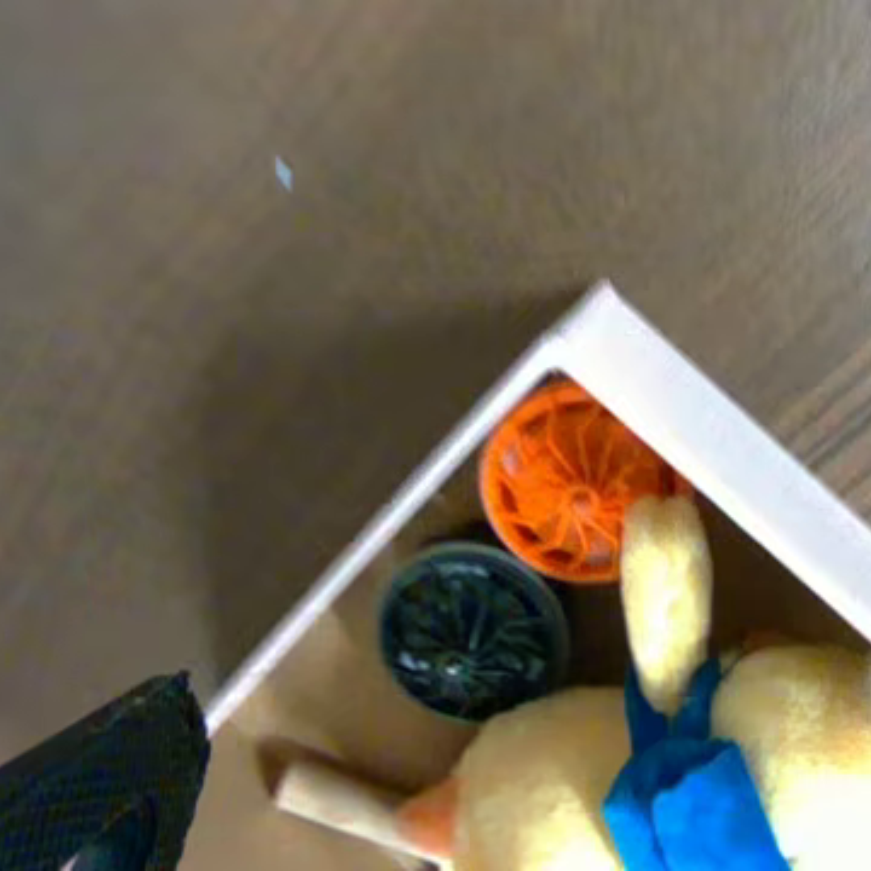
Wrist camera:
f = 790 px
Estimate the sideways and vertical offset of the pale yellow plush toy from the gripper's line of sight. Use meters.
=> 0.01 m to the left, then 0.08 m down
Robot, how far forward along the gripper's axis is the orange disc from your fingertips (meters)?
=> 0.10 m
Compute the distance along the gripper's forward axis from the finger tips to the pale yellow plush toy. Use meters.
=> 0.05 m
